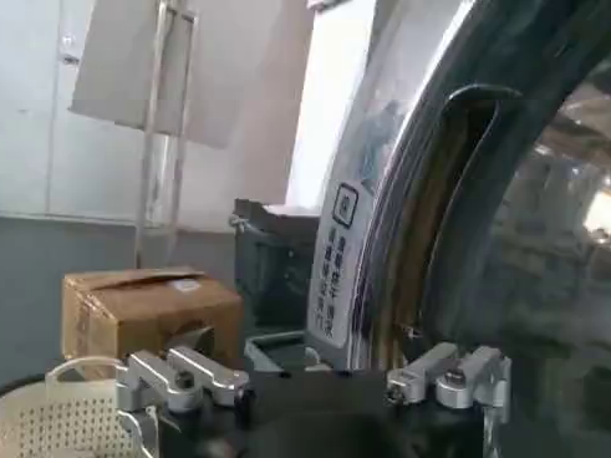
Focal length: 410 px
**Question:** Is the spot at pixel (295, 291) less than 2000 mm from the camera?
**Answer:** Yes.

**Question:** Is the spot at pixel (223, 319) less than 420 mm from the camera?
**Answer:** No.

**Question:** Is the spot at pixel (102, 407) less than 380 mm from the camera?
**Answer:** No.

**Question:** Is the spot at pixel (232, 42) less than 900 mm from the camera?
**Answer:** No.

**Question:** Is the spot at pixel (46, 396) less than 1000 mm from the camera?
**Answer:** Yes.

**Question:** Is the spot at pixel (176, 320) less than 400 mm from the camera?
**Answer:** No.

